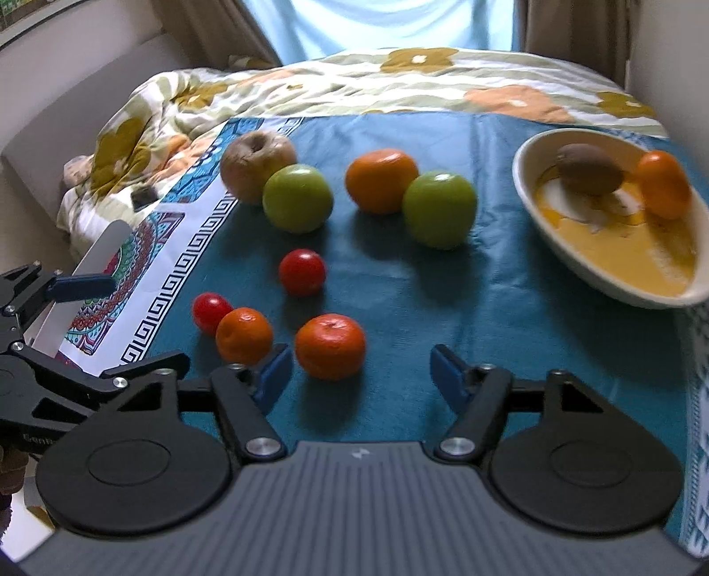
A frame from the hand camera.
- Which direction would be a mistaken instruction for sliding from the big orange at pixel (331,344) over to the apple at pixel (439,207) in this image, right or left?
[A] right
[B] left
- B
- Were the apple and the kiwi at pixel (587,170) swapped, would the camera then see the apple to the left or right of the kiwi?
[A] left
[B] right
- B
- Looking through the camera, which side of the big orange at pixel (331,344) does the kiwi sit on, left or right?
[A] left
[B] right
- B
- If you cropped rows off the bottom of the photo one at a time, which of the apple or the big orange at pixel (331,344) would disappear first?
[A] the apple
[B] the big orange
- B
